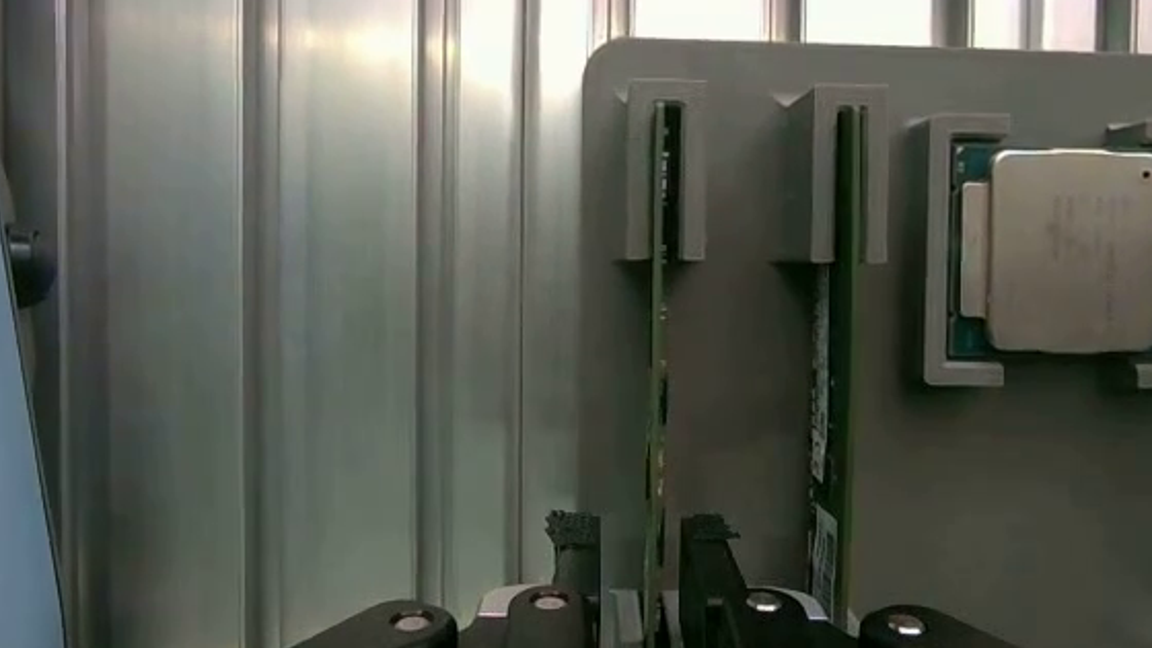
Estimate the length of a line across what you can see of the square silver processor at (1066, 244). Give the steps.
Real size ≈ 4.3 cm
Edge pixels: (1066, 151), (1066, 352)
Size in pixels = 352 - 151 = 201 px
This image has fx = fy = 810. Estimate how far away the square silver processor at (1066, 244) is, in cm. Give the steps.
Distance from the camera = focal length × real size / size in pixels = 810 × 4.3 / 201 = 17.3 cm
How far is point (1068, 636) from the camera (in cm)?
18.7
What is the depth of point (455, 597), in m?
0.189
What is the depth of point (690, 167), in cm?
15.8
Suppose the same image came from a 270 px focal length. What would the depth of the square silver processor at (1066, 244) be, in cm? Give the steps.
Distance from the camera = focal length × real size / size in pixels = 270 × 4.3 / 201 = 5.8 cm
